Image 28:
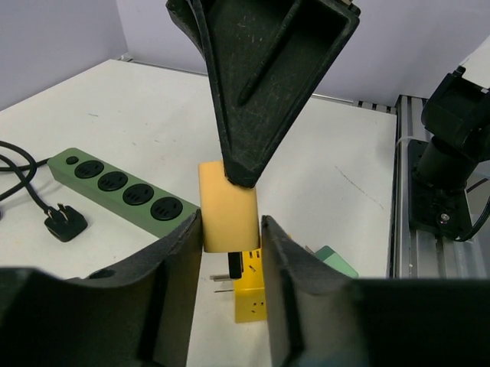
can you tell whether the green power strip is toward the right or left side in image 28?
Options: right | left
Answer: left
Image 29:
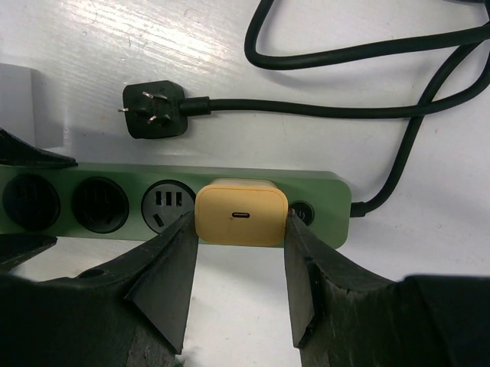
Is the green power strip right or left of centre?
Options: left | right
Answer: right
